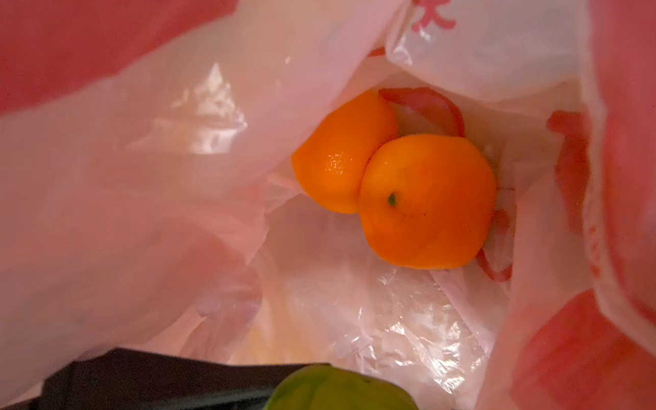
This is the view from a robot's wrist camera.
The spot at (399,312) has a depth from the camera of 232 mm.
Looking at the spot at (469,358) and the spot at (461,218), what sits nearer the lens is the spot at (461,218).
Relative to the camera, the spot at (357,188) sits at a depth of 200 mm.
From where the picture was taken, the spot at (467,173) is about 166 mm away.
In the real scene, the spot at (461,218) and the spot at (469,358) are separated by 85 mm, point to point.
